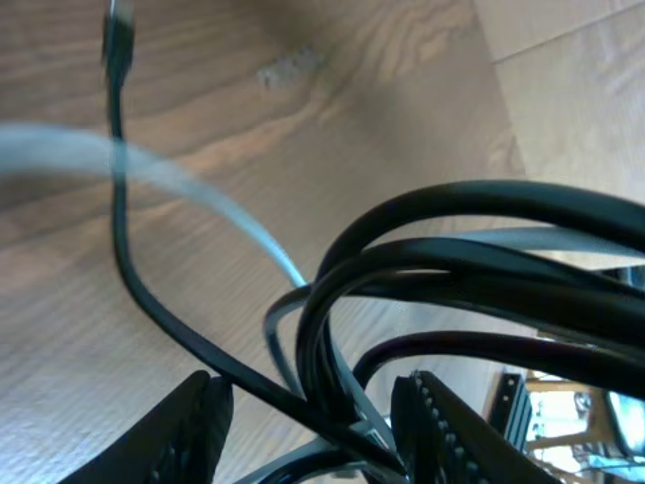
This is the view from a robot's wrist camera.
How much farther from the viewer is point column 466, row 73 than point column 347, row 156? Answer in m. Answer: Around 0.252 m.
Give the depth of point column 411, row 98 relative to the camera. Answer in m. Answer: Around 0.467 m.
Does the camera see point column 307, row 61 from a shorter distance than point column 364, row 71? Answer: Yes.
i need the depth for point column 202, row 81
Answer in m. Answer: Around 0.254 m.
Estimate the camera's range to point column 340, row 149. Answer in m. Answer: Around 0.353 m.
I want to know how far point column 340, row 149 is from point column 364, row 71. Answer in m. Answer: Around 0.095 m.
